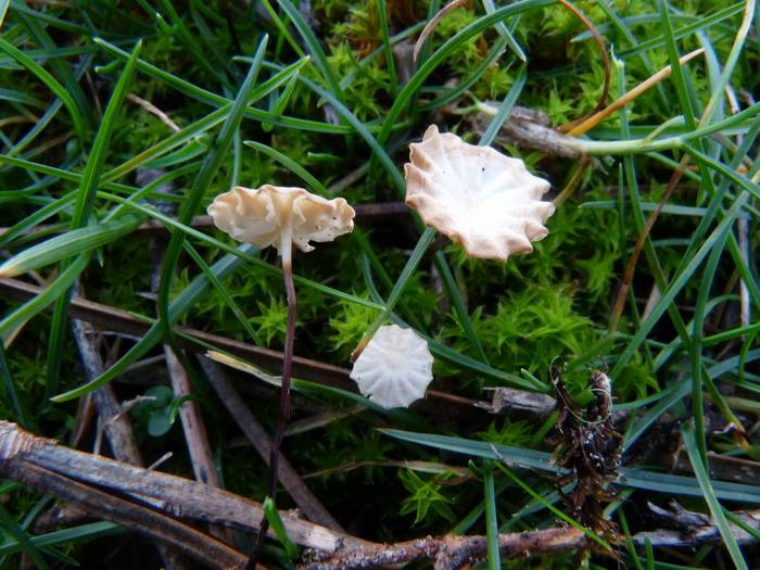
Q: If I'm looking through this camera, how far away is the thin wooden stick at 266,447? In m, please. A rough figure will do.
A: 0.10 metres
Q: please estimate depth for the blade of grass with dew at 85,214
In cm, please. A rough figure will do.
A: 10 centimetres
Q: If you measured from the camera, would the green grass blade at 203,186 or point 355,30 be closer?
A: the green grass blade at 203,186
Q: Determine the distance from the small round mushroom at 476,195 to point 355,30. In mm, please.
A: 30 millimetres
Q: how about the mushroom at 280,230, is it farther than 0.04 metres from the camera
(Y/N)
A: Y
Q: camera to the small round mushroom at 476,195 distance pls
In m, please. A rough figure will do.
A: 0.10 metres
